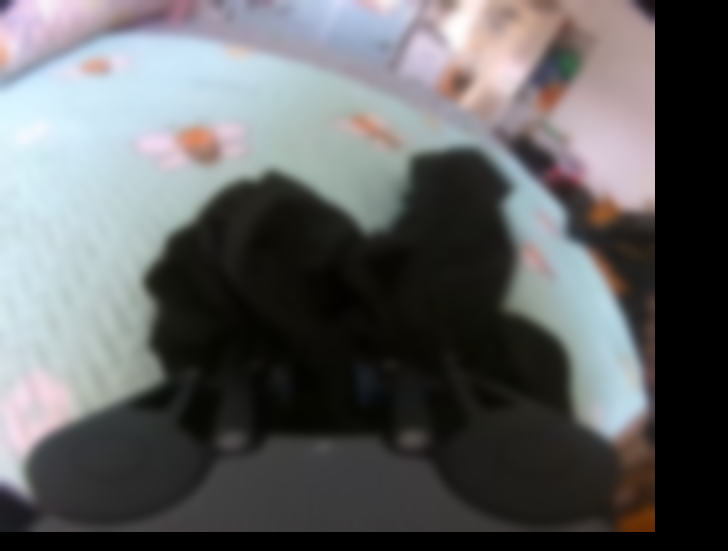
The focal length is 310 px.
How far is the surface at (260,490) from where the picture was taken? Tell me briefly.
About 4.4 cm from the camera.
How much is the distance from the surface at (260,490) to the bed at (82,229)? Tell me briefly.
Approximately 24.6 cm.
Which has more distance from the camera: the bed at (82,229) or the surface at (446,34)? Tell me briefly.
The surface at (446,34) is farther.
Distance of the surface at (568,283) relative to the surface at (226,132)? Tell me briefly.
The distance is about 69.8 cm.
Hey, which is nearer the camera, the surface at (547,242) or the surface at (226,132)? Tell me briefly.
The surface at (226,132) is closer.
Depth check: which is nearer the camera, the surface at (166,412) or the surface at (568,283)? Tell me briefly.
The surface at (166,412), by the look of it.
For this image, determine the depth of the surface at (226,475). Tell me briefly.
Looks like 4.7 cm.
